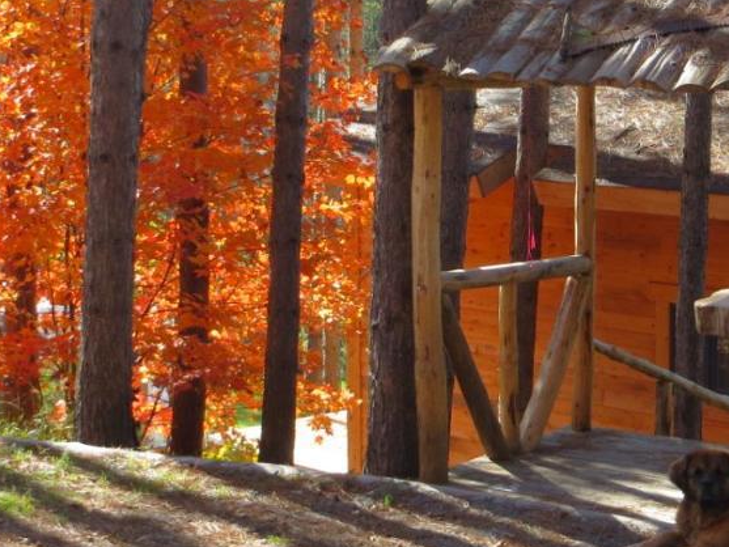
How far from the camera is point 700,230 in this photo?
12290 mm

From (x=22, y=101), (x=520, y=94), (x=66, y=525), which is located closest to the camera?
(x=66, y=525)

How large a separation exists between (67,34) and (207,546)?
6.75 meters

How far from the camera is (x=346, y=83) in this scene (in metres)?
15.2

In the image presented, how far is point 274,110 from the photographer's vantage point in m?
13.9

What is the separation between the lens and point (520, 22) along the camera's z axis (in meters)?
8.05

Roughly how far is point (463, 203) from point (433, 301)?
3.35 metres

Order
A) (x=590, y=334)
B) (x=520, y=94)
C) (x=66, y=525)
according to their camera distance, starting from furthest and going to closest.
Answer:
1. (x=520, y=94)
2. (x=590, y=334)
3. (x=66, y=525)

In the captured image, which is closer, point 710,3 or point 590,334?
point 710,3

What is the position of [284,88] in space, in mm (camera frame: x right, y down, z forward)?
(-674, -1569, 12532)

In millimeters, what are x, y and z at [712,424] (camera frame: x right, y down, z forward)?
(3426, 1487, 14529)

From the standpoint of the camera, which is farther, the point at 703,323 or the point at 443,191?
the point at 443,191

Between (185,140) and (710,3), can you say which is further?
(185,140)

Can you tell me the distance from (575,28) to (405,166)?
171cm

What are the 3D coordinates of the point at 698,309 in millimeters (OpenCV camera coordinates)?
(1765, 191, 7783)

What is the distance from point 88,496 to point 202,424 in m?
7.18

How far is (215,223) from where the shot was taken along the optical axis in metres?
13.9

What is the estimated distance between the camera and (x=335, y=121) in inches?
607

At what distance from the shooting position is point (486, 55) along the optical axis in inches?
310

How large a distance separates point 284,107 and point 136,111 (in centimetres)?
286

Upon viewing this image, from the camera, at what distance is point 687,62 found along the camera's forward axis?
7.28 m

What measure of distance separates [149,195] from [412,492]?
544cm

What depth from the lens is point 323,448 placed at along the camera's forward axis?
2409 centimetres
